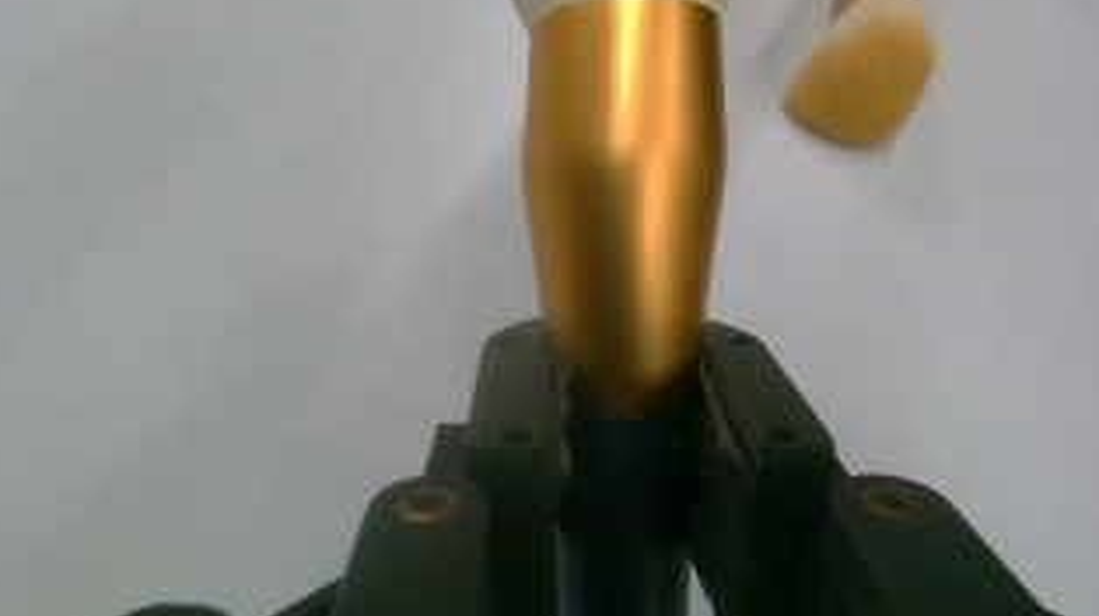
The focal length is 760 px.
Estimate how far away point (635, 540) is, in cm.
8.4
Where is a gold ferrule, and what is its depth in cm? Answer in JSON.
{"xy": [624, 120], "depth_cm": 7.1}
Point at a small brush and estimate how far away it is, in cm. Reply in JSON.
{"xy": [852, 99], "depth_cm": 18.0}
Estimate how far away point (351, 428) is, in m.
0.144
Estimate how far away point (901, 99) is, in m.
0.179
